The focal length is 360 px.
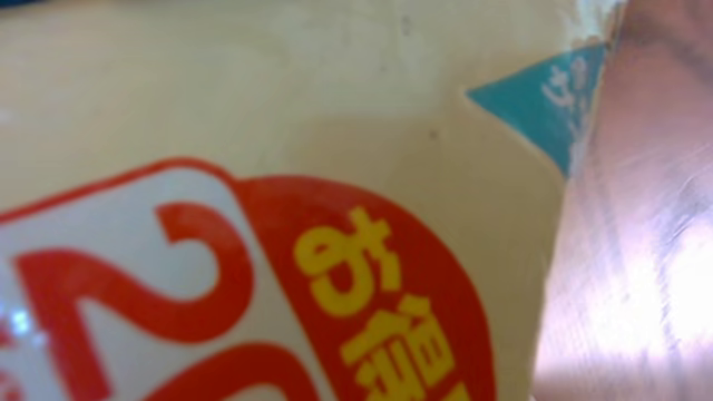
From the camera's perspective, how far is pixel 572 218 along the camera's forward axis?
231mm

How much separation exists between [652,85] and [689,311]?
113 millimetres

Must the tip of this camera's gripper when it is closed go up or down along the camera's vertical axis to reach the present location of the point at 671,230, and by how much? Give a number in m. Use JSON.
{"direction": "up", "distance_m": 0.020}

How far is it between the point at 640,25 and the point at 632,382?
19.2 centimetres

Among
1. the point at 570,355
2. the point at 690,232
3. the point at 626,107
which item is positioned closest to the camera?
the point at 690,232

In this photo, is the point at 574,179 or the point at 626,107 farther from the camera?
the point at 574,179

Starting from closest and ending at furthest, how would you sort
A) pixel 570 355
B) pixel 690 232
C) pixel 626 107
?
1. pixel 690 232
2. pixel 626 107
3. pixel 570 355

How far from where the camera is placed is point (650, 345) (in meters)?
0.184

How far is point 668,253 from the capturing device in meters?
0.177

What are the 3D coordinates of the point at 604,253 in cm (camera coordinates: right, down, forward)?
(14.7, 3.2, 20.9)

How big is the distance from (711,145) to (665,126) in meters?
0.022

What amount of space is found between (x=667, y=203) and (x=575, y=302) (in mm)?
81

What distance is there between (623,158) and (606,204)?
1.07 inches

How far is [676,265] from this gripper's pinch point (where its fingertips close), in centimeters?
17.6

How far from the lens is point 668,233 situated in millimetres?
177

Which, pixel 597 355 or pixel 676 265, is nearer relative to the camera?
pixel 676 265

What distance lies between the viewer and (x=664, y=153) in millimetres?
180

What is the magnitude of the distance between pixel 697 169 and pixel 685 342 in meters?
0.082

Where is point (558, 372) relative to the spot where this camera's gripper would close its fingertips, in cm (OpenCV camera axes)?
(13.5, 7.9, 14.0)

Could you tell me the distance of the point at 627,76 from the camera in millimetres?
198

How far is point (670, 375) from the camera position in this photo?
175mm

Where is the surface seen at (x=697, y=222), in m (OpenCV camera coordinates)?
(0.160, 0.011, 0.166)

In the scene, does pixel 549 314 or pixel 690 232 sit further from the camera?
pixel 549 314

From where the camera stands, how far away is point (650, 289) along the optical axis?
0.185 meters

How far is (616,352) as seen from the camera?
20.0 cm

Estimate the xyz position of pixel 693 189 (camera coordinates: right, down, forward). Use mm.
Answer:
(159, -4, 168)
